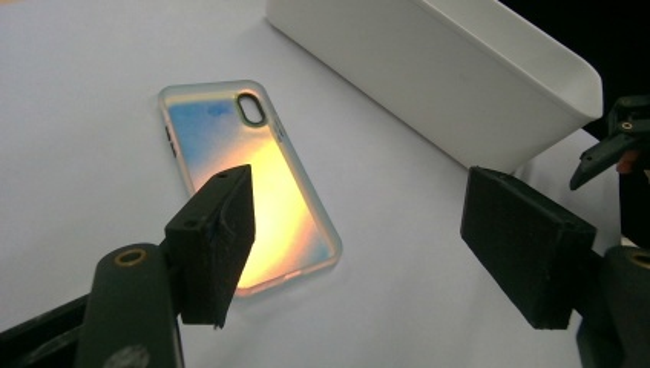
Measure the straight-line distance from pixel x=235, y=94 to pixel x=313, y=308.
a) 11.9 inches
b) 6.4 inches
b
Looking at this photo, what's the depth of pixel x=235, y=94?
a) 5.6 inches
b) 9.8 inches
b
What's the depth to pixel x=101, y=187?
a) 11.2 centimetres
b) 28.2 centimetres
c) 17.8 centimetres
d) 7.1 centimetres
c
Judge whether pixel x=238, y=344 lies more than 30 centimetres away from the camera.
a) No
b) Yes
a
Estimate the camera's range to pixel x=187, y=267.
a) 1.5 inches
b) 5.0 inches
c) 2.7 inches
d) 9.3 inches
c
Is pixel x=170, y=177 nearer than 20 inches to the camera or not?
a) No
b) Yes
b
